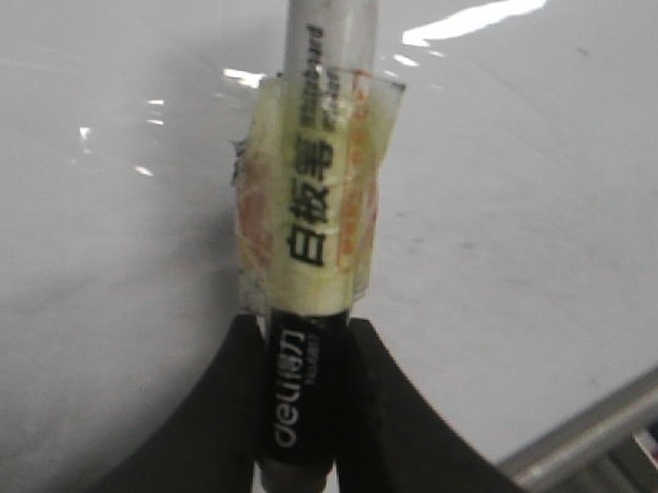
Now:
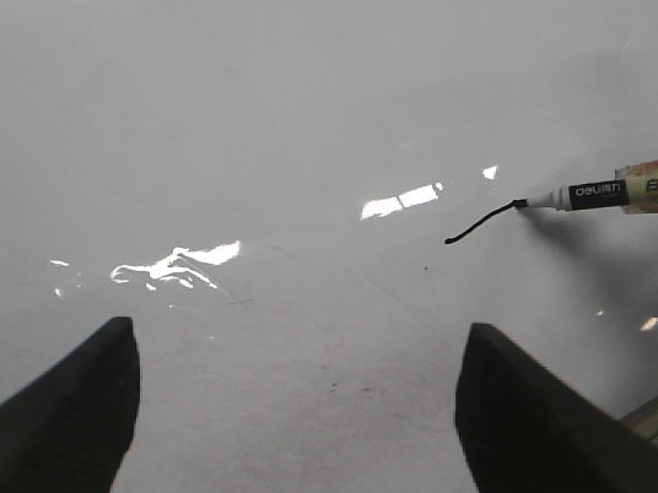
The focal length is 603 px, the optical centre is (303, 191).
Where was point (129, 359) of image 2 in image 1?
on the gripper
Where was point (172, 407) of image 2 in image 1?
[119, 296]
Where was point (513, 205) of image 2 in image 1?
out of view
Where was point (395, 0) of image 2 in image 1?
out of view
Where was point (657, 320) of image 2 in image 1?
out of view
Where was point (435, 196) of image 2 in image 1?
out of view
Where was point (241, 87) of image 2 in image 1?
out of view
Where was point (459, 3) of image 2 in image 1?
out of view
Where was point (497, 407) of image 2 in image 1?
on the gripper
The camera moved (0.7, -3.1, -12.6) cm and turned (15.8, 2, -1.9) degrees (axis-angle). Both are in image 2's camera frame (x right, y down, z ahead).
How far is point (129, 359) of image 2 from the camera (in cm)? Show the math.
Match in image 1: it moves with the camera, so can't triangulate
Estimated depth ≈ 10.1 cm
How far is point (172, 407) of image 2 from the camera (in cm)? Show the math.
Match in image 1: (119, 296)
Lens distortion: small
Corrected for the turn = (119, 296) rotated by (-15.8, -2, 1.9) degrees = (71, 476)
Shift in x = 71 - 172 = -101 px
Pixels from centre = 71 - 303 = -232 px
Depth = (focal length × move right - pixels from centre × move ahead) / shift = (603 × 0.7 - (-232) × (-12.6)) / (-101) = (422.1 - 2923.2) / (-101) = -2501.1 / (-101) = 24.8 cm
